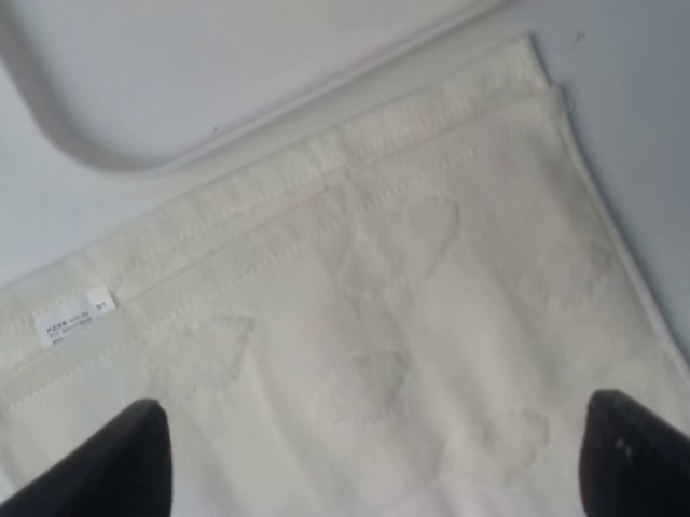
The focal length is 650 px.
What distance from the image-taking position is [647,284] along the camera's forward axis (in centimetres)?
26.4

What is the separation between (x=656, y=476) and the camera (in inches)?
3.36

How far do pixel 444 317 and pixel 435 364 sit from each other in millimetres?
19

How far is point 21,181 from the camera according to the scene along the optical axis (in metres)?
0.239

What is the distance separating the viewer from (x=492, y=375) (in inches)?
10.18

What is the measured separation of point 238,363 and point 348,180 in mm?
81

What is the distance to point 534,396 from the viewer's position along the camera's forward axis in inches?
10.26

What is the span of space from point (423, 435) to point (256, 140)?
131 mm

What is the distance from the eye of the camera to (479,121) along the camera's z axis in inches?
10.03

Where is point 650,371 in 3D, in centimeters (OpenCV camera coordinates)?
(12.3, 4.6, 26.5)

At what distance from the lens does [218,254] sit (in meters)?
0.247

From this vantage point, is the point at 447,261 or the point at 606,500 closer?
the point at 606,500

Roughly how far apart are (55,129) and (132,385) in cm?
9.7

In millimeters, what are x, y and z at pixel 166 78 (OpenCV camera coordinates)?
(-65, -65, 241)

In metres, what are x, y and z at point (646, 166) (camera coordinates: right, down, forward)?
(0.119, -0.036, 0.262)

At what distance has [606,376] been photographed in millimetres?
263

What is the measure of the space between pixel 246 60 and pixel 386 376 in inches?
5.14

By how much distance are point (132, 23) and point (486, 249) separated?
0.156 meters

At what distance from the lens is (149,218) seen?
244 millimetres

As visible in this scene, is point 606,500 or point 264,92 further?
point 264,92
